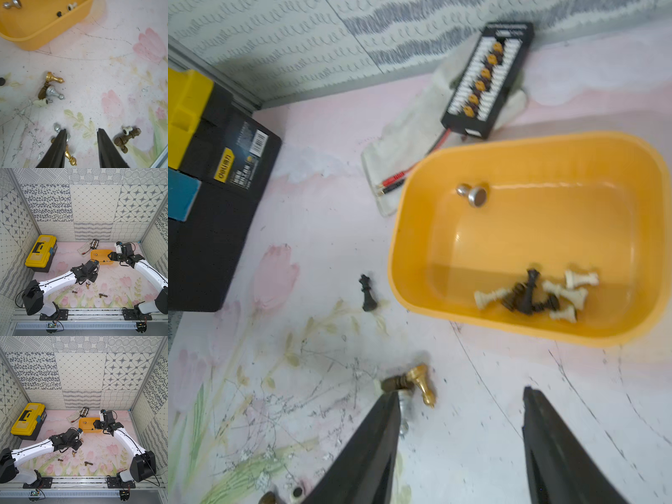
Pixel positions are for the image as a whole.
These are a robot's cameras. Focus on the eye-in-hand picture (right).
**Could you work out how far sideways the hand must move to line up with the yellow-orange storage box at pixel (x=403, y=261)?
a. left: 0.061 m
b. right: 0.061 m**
a

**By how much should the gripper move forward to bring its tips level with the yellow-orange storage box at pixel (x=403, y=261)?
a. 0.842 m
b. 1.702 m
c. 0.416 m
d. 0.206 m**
d

